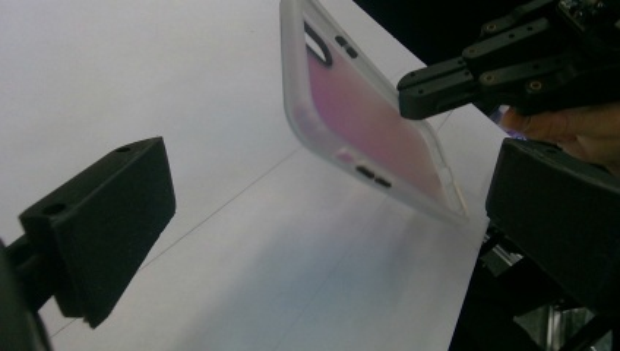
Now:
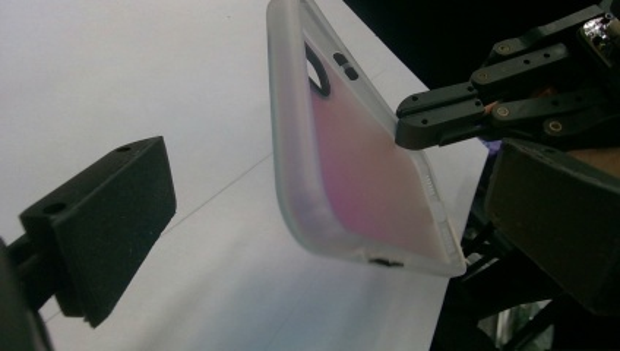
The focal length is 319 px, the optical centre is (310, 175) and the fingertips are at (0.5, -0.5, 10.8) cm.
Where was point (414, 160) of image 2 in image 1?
[422, 134]
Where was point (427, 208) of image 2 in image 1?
[436, 174]
